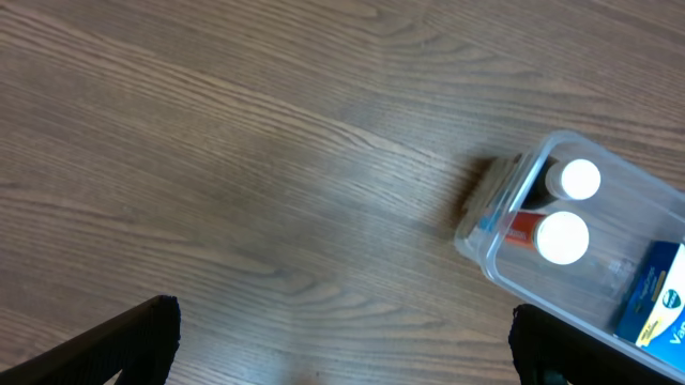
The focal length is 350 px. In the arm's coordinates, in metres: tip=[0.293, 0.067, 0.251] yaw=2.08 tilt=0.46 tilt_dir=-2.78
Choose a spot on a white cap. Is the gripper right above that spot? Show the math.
White cap: pixel (562, 234)
Spot straight below the gripper: (324, 226)
Offset right in the picture ~ 0.151 m
Offset up in the picture ~ 0.008 m, ignoring height (the point only appears below the landing spot because of the viewpoint)
Picture right, in the arm's axes = (cos(yaw), sin(yaw)) = (cos(2.08), sin(2.08)) = (-0.487, 0.873)
Picture up, in the arm's axes = (-sin(yaw), cos(yaw)) = (-0.873, -0.487)
Move = offset right * picture right + offset up * picture up = 0.151 * (-0.487, 0.873) + 0.008 * (-0.873, -0.487) = (-0.081, 0.128) m
New position = tip + move = (0.293, 0.067) + (-0.081, 0.128) = (0.212, 0.195) m
Length of the move = sqrt((-0.081)**2 + 0.128**2) = 0.151 m
Lined up (within 0.02 m)? 0.151 >= 0.02, so no
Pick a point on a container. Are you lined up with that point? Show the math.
Container: pixel (632, 214)
Spot straight below the gripper: (324, 226)
Offset right in the picture ~ 0.335 m
Offset up in the picture ~ 0.015 m
Picture right, in the arm's axes = (cos(yaw), sin(yaw)) = (cos(2.08), sin(2.08)) = (-0.487, 0.873)
Picture up, in the arm's axes = (-sin(yaw), cos(yaw)) = (-0.873, -0.487)
Move = offset right * picture right + offset up * picture up = 0.335 * (-0.487, 0.873) + 0.015 * (-0.873, -0.487) = (-0.176, 0.285) m
New position = tip + move = (0.293, 0.067) + (-0.176, 0.285) = (0.117, 0.352) m
Length of the move = sqrt((-0.176)**2 + 0.285**2) = 0.335 m
Lined up (within 0.02 m)? 0.335 >= 0.02, so no
